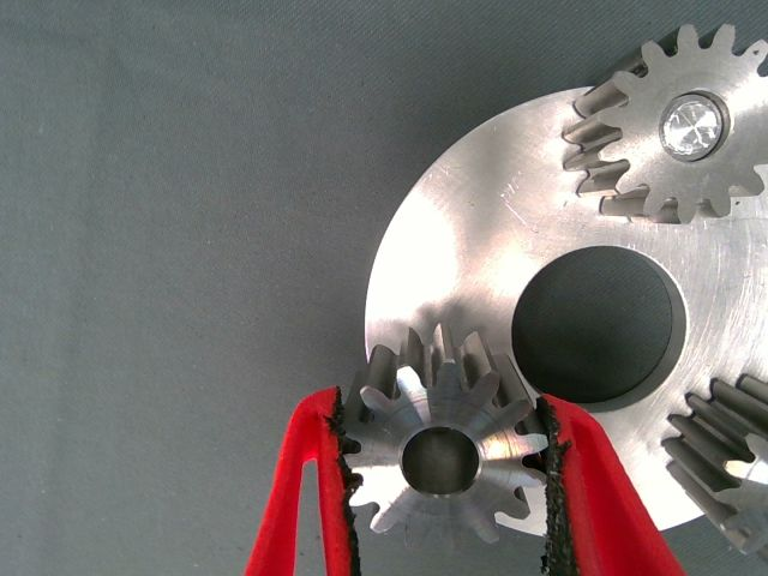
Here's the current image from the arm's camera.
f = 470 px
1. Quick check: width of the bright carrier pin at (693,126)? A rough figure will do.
Something like 15 mm.
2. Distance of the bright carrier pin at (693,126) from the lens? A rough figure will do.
About 101 mm.
